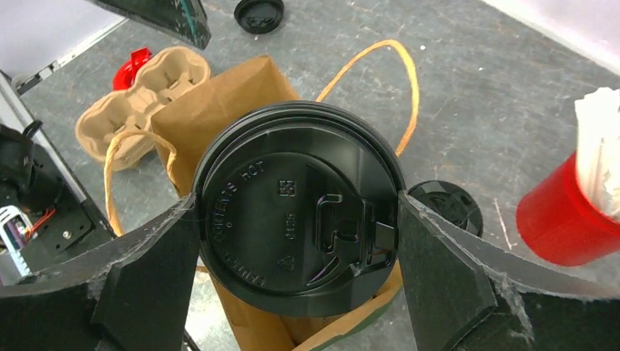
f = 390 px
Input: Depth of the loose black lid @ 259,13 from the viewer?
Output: 709 mm
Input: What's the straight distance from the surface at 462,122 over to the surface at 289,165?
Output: 506 mm
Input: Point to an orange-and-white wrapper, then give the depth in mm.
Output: This photo doesn't show any orange-and-white wrapper.
